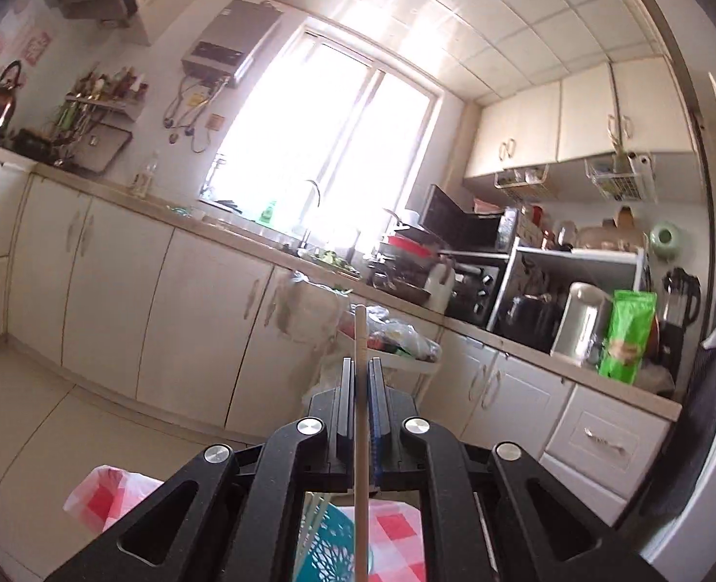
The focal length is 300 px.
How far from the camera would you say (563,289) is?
1247mm

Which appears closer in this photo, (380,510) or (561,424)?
(380,510)

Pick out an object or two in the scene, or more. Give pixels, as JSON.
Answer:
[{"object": "wooden chopstick", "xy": [359, 335]}, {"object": "teal perforated basket", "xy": [329, 554]}]

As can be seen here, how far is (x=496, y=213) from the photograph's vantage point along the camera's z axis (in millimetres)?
1459

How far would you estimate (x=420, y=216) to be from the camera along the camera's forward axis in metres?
1.50

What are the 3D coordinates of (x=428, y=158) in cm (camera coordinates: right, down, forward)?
(44.9, -84.2, 173.6)

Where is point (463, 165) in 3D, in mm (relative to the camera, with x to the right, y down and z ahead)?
(694, -823, 1751)

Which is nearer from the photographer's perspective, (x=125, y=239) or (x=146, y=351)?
(x=125, y=239)

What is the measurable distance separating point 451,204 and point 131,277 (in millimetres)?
1579

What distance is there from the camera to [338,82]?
1.57 m

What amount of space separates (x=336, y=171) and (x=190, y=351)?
4.096ft

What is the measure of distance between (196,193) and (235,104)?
0.53 meters

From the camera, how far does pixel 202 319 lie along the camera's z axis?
910mm

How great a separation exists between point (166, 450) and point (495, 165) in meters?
2.07

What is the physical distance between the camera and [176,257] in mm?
850

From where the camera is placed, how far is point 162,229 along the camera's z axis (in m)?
0.82

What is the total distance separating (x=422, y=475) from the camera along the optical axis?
6.4 cm

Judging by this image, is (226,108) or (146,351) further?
(226,108)
